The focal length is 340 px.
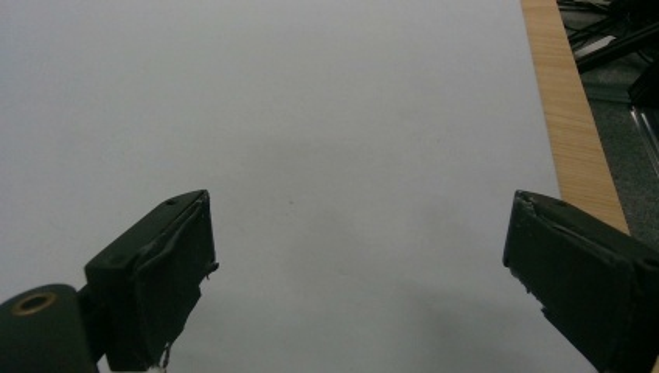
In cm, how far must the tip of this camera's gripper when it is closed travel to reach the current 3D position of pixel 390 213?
3.8

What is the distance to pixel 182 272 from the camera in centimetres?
7.5

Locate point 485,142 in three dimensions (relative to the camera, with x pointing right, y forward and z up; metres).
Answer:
(0.079, 0.169, 0.022)

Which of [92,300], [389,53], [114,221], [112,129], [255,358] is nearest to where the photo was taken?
[92,300]

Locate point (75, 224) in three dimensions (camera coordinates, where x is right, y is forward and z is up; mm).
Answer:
(-108, 143, -16)

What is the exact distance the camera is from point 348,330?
0.119 m

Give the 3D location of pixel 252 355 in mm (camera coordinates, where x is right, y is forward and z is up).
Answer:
(-26, 115, -58)

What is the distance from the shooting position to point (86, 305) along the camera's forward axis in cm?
6.0

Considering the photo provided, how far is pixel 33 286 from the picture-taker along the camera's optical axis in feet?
0.420

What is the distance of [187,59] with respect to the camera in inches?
8.16

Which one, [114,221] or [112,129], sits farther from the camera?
[112,129]

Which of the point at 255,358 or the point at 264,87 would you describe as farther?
the point at 264,87

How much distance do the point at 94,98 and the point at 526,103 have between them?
241mm

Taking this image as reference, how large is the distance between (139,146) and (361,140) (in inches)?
4.36

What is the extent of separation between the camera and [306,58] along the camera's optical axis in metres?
0.207

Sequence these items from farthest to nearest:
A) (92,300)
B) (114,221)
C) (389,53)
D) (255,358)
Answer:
1. (389,53)
2. (114,221)
3. (255,358)
4. (92,300)

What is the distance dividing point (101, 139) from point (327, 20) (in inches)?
6.17

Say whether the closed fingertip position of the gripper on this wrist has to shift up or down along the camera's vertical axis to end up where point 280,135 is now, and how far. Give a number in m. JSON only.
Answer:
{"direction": "up", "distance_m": 0.032}

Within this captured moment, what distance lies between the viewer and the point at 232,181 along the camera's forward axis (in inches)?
6.12

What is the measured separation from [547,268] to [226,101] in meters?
0.165

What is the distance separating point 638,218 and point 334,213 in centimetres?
98.3

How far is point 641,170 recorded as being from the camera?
875 mm

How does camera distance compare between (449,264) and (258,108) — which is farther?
(258,108)

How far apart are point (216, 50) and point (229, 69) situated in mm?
22

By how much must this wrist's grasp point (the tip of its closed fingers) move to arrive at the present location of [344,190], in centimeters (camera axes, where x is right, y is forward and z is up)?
(-0.2, 4.0, 0.5)

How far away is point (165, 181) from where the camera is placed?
156 mm

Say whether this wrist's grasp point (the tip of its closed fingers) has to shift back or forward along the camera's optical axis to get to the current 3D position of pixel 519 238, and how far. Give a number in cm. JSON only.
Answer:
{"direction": "back", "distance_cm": 2.5}
